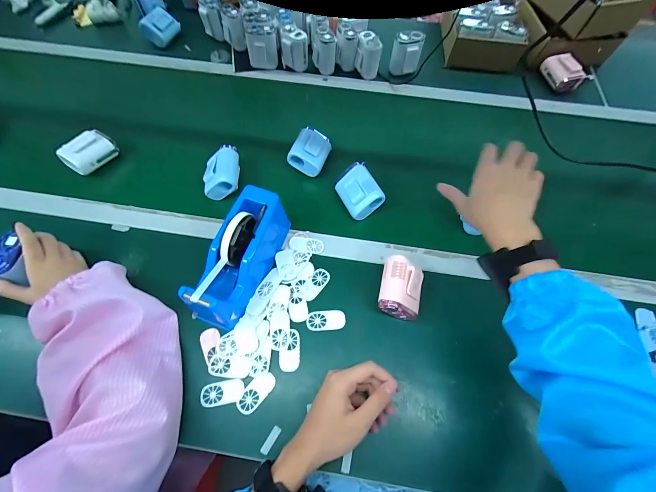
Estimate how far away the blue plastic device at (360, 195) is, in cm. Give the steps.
Edges: (344, 171), (372, 212)
Real span ≈ 8.8 cm
Apparent span = √((372 − 344)² + (212 − 171)²) = 50 px
Focal length ≈ 300 px
Distance = focal length × real span ÷ apparent span = 300 × 8.8 ÷ 50 = 52.8 cm
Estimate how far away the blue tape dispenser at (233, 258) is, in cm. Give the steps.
Edges: (275, 193), (195, 318)
Real span ≈ 22.3 cm
Apparent span = √((275 − 195)² + (318 − 193)²) = 148 px
Distance = focal length × real span ÷ apparent span = 300 × 22.3 ÷ 148 = 45.2 cm
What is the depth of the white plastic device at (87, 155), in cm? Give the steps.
Edges: (66, 166), (110, 138)
Real span ≈ 9.8 cm
Apparent span = √((110 − 66)² + (166 − 138)²) = 52 px
Distance = focal length × real span ÷ apparent span = 300 × 9.8 ÷ 52 = 56.5 cm
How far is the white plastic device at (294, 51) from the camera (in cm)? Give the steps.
Edges: (293, 23), (295, 71)
Real span ≈ 11.6 cm
Apparent span = √((295 − 293)² + (71 − 23)²) = 48 px
Distance = focal length × real span ÷ apparent span = 300 × 11.6 ÷ 48 = 72.5 cm
